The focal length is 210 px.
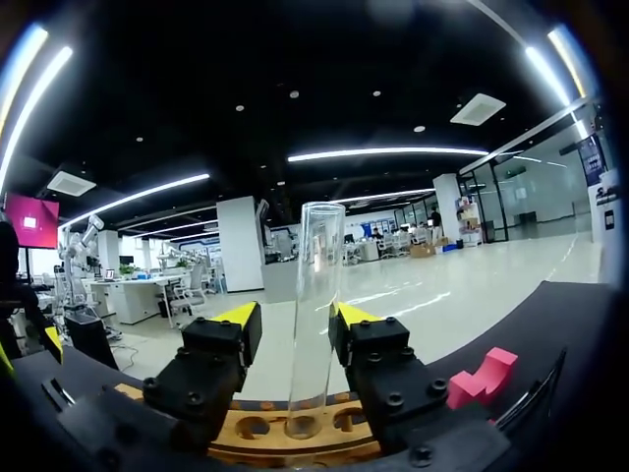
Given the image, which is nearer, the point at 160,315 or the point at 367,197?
the point at 160,315

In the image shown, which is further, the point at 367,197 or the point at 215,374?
the point at 367,197

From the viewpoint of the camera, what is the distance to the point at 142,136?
2.004m

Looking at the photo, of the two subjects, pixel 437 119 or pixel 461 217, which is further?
pixel 461 217

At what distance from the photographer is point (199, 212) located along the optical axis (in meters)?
5.360

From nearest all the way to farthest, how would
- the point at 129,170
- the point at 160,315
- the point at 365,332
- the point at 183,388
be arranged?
the point at 183,388
the point at 365,332
the point at 129,170
the point at 160,315

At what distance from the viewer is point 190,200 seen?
4.771 m

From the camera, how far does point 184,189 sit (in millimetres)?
4206

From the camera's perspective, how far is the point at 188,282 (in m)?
3.002

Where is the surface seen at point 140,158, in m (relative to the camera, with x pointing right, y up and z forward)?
(-2.549, 1.107, 2.412)

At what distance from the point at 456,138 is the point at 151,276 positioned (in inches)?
275.51

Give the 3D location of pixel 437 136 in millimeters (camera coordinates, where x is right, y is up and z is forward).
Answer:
(2869, 1948, 3360)

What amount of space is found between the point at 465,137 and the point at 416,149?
1.460 metres

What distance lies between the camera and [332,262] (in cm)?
10.3

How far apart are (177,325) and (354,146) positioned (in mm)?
4300

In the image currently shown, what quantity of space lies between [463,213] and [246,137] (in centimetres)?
608.4

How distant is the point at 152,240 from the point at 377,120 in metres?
6.527

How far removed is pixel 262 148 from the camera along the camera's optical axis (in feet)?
10.613

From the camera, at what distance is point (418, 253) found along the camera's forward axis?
213.77 inches

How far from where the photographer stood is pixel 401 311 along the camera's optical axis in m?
2.109

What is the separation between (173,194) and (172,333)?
3348 millimetres

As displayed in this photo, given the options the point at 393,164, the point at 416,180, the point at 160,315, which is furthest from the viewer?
the point at 416,180

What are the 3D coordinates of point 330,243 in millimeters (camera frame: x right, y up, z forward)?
(15, -7, 104)
